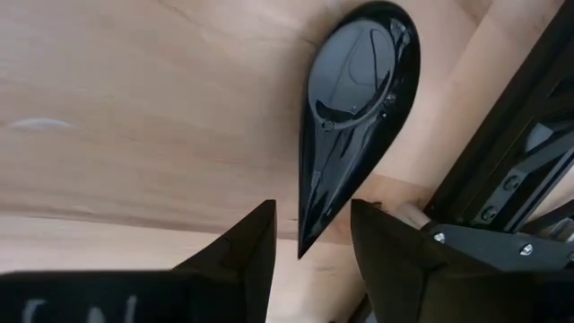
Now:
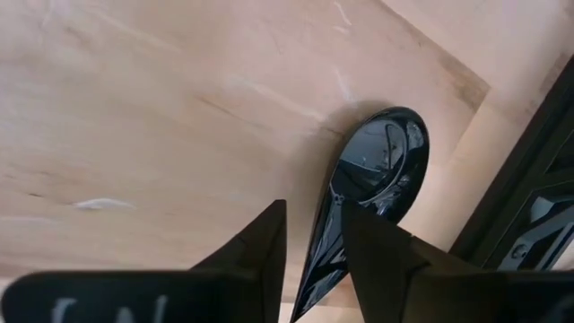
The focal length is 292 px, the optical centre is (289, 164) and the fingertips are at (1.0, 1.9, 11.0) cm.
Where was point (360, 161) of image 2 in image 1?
[338, 75]
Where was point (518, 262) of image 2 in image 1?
[510, 194]
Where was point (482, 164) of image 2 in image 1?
[481, 90]
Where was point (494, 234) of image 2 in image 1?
[487, 166]
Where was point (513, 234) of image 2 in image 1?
[507, 165]
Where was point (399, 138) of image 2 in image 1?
[386, 46]
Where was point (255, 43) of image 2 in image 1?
out of view
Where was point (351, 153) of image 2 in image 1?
[326, 67]
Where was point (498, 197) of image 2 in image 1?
[494, 127]
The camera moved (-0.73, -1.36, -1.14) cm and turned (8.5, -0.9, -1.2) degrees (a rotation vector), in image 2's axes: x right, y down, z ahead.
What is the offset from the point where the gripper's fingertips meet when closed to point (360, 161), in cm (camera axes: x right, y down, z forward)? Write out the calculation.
In image 1: (338, 75)
Lens distortion: small
With the camera's turn undone = (338, 75) rotated by (-8.5, 0.9, 1.2) degrees = (342, 121)
Disparity in y = 121 - 161 = -40 px
Pixels from centre = 121 - 164 = -43 px
Depth = (focal length * move down - pixels from centre * move ahead) / disparity = (292 * (-1.36) - (-43) * (-1.14)) / (-40) = (-397.12 - 49.02) / (-40) = -446.14 / (-40) = 11.2 cm
Right of the camera = (x - centre x) * depth / focal length = (360 - 289) * 11.2 / 292 = 2.7 cm
Down from the camera = (y - centre y) * depth / focal length = (161 - 164) * 11.2 / 292 = -0.1 cm
From the fingertips = (right, down, depth) - fingertips = (2.7, -0.1, 11.2) - (1.0, 1.9, 11.0) = (1.7, -2.0, 0.2) cm
Between the fingers? no
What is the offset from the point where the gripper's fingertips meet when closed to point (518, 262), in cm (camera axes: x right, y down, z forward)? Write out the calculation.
In image 1: (510, 194)
Lens distortion: small
With the camera's turn undone = (510, 194) rotated by (-8.5, 0.9, 1.2) degrees = (523, 244)
Disparity in y = 244 - 262 = -18 px
Pixels from centre = 244 - 164 = 80 px
Depth = (focal length * move down - pixels from centre * move ahead) / disparity = (292 * (-1.36) - 80 * (-1.14)) / (-18) = (-397.12 - (-91.2)) / (-18) = -305.92 / (-18) = 17.0 cm
Right of the camera: about 13.6 cm
Down from the camera: about 5.8 cm
From the fingertips = (right, down, depth) - fingertips = (13.6, 5.8, 17.0) - (1.0, 1.9, 11.0) = (12.6, 3.9, 6.0) cm
Between the fingers? no
